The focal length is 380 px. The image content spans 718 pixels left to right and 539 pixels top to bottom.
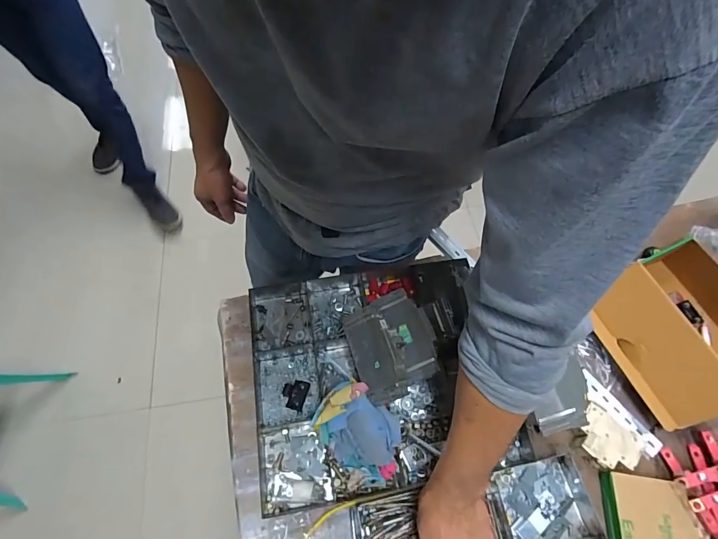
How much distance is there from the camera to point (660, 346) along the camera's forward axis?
1.850ft

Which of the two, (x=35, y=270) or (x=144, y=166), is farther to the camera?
(x=35, y=270)

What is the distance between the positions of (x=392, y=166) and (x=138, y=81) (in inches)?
87.75

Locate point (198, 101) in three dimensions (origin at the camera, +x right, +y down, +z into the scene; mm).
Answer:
(-224, -234, 535)

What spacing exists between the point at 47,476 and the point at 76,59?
1165 millimetres

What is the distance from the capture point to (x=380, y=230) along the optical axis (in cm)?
50.5

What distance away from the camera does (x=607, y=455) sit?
52.2 centimetres

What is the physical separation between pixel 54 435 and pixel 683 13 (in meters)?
1.552

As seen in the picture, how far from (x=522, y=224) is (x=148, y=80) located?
2.396 metres

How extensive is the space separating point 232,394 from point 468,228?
0.479 m

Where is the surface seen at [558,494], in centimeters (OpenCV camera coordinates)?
(27.4, 30.8, 52.4)

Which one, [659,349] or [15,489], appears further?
[15,489]

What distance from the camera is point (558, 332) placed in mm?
291

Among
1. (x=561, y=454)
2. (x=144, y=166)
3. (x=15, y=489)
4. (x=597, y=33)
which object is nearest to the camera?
(x=597, y=33)

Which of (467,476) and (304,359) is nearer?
(467,476)

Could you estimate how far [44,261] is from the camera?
176.8 cm

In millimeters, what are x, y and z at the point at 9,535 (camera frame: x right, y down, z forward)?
(-884, 673, 968)

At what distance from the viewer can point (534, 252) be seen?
24.5cm

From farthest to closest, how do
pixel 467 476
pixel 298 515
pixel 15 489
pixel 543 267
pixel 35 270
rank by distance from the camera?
1. pixel 35 270
2. pixel 15 489
3. pixel 298 515
4. pixel 467 476
5. pixel 543 267

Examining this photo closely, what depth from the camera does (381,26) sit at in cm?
19.9

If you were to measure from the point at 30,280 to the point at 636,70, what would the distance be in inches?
85.47

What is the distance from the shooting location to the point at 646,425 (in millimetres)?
567

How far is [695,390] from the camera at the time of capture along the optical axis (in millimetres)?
531
